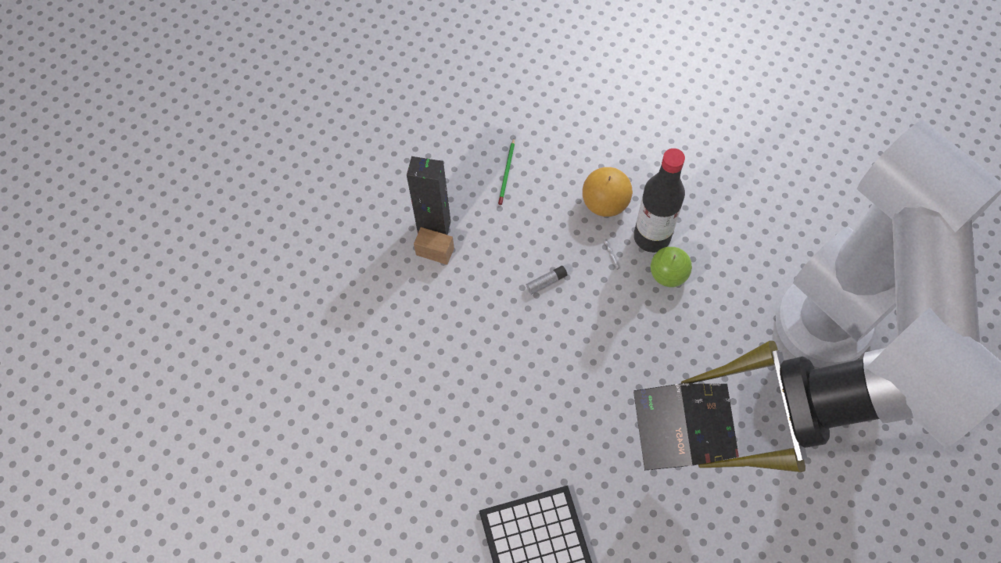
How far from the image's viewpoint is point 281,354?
1.46 meters

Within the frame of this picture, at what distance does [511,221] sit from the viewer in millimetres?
1551

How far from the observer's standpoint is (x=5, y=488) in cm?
137.6

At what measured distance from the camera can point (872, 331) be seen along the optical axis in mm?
1424

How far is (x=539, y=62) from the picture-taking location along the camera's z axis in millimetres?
1685

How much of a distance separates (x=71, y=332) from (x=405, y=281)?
0.52 meters

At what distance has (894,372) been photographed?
1.04 meters

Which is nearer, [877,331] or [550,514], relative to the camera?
[550,514]

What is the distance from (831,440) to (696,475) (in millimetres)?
206

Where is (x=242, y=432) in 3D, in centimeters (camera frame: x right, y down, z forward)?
(-37.8, 22.1, 140.7)

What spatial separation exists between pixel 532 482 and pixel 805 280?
18.66 inches

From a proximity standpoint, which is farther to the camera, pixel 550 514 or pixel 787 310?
pixel 787 310

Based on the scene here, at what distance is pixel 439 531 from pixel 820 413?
0.55m

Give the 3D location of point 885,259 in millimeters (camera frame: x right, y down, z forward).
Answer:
(479, -28, 1196)

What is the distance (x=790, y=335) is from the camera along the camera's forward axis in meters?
1.42

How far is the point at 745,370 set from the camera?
1.18 metres
